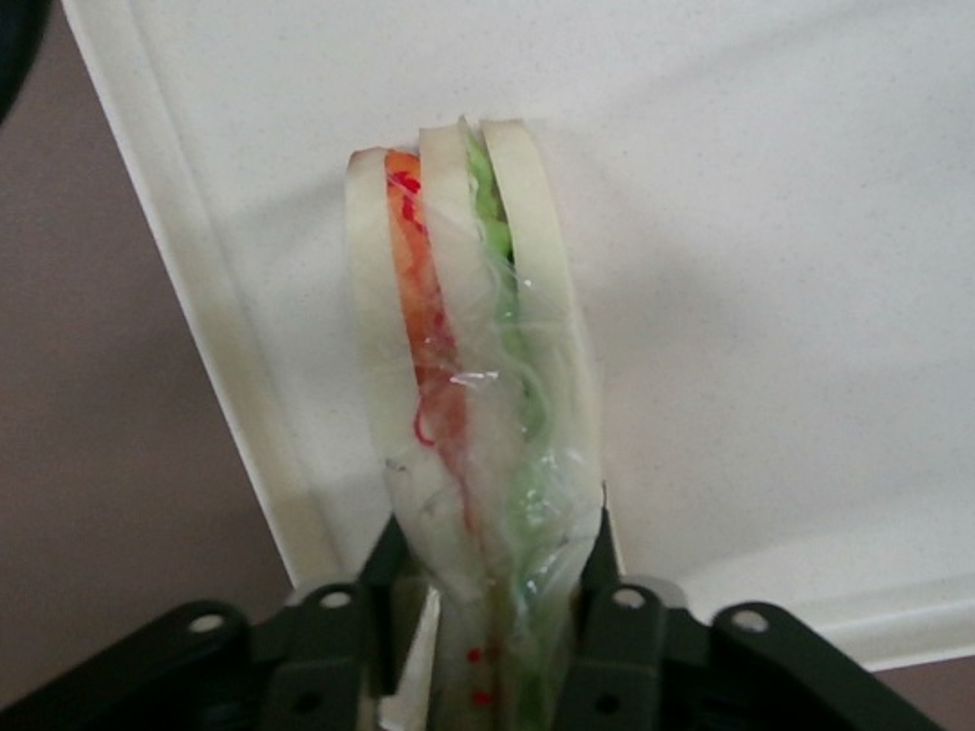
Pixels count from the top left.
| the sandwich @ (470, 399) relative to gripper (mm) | left: 4 / up: 41 / back: 22 |
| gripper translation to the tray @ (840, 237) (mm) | right: 89 / up: 69 / forward: 35 |
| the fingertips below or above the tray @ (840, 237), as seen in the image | below |
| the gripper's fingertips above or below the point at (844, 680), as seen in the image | above |
